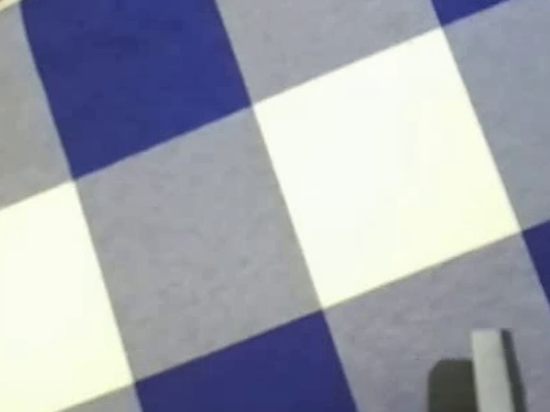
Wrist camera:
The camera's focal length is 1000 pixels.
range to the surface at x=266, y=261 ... 0.199 meters
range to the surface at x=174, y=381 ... 0.200 meters
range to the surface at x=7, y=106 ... 0.225 meters
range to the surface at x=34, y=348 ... 0.211 meters
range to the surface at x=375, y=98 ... 0.199 meters
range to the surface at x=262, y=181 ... 0.203 meters
